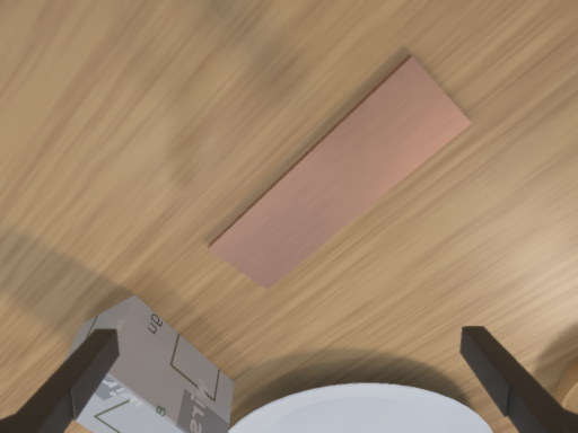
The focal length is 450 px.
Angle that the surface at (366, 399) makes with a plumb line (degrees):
84 deg
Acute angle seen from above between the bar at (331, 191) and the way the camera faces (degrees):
44 deg
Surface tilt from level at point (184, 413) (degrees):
90 deg
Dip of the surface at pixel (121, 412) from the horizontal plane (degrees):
0 deg
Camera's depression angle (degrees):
57 deg
